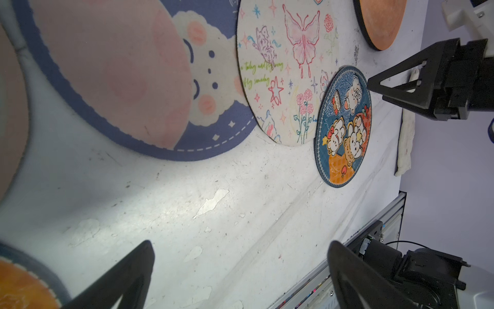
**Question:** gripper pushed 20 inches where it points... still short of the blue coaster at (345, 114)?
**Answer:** no

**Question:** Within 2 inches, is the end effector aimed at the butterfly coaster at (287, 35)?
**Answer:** no

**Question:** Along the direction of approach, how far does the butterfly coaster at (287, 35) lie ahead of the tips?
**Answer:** about 6.0 inches

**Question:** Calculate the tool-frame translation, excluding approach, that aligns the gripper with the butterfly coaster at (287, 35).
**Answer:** right by 1.8 inches / up by 4.3 inches

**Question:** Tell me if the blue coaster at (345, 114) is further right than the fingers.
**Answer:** yes

